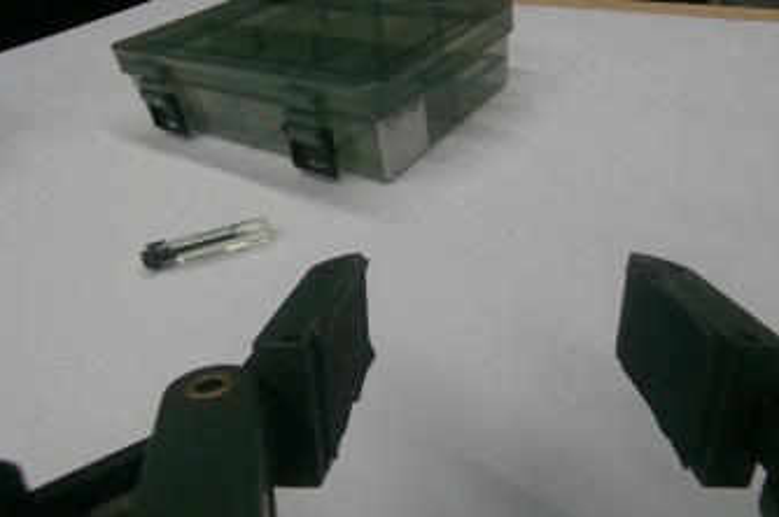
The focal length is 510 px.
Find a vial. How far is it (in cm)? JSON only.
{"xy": [206, 243], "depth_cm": 21.2}
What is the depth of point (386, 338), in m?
0.17
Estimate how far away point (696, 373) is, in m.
0.08
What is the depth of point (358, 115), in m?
0.22
